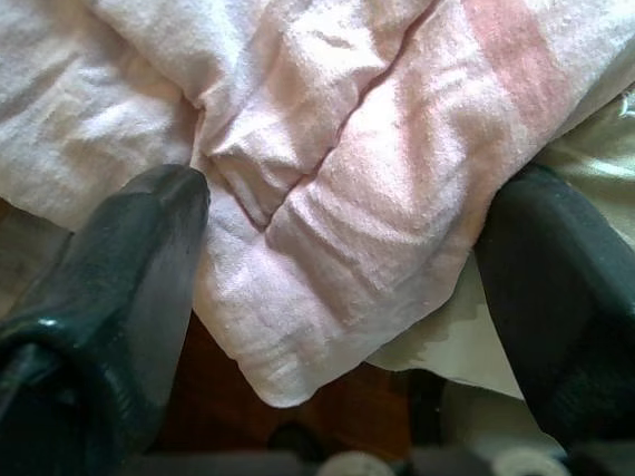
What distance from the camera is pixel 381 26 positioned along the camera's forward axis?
83mm

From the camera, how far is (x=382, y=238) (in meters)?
0.086

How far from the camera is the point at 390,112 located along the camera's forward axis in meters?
0.086

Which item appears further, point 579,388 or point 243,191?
point 243,191

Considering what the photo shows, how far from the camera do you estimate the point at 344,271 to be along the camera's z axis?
0.094 m

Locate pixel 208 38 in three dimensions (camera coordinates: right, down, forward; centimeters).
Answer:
(-2.1, -3.8, 8.4)

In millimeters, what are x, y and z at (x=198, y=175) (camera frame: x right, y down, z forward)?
(-25, -13, 96)

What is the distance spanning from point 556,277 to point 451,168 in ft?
0.085

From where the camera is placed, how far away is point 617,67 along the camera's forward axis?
7.1cm

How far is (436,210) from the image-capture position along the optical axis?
8.1 cm

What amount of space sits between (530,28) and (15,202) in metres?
0.113

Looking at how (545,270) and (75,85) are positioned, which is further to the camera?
(75,85)

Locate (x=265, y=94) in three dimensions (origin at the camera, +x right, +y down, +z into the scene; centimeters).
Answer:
(-1.1, -3.0, 9.3)

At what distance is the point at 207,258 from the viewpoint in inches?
4.12

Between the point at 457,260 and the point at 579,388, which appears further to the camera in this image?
the point at 457,260

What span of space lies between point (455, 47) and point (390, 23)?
1.3 centimetres

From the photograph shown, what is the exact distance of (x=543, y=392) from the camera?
6.8cm

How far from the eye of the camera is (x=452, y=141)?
0.257 feet

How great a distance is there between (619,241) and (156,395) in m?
0.073

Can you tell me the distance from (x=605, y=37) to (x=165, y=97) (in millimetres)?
83
